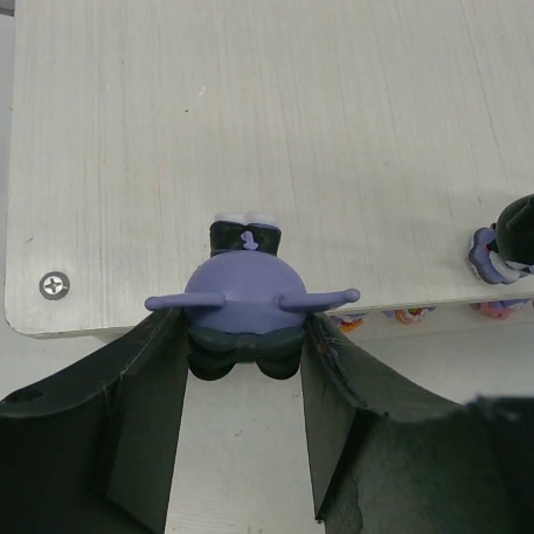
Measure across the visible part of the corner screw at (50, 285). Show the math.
Real size: about 1.2 cm
Endpoints: (39, 285), (69, 285)
Apparent size = 69 - 39 = 30 px
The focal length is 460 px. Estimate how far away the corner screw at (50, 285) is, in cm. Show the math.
Distance = focal length * real size / apparent size = 460 * 1.2 / 30 = 18.4 cm
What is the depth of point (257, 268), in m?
0.132
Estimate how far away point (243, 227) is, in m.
0.147
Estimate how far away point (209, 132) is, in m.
0.220
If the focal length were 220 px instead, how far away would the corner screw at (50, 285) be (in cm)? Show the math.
Distance = focal length * real size / apparent size = 220 * 1.2 / 30 = 8.8 cm
